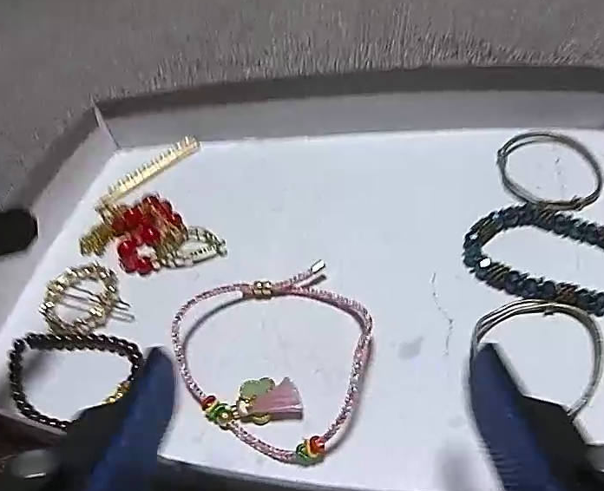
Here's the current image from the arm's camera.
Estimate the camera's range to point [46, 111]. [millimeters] 366 millimeters
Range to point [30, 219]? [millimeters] 185 millimeters
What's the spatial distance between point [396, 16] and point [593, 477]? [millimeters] 343 millimeters
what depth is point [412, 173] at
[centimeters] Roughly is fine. 24 centimeters
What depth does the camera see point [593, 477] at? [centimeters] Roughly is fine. 7 centimeters
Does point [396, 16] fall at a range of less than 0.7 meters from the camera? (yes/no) yes
